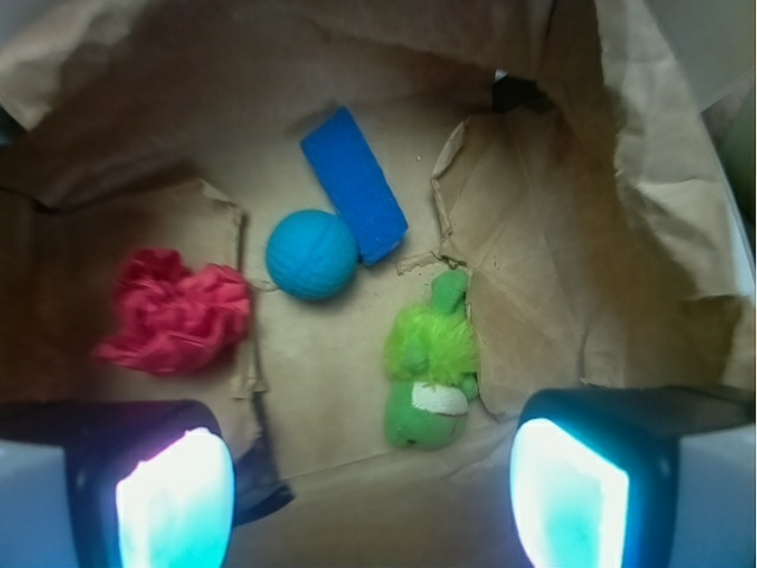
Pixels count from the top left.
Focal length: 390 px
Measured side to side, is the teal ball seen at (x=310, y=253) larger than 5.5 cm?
nope
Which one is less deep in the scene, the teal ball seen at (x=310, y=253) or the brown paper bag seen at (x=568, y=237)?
the teal ball
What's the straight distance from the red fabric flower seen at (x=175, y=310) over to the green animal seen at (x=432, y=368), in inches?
approx. 4.0 in
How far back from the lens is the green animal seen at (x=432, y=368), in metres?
approx. 0.158 m
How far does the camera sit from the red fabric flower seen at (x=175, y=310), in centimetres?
approx. 14.3 cm
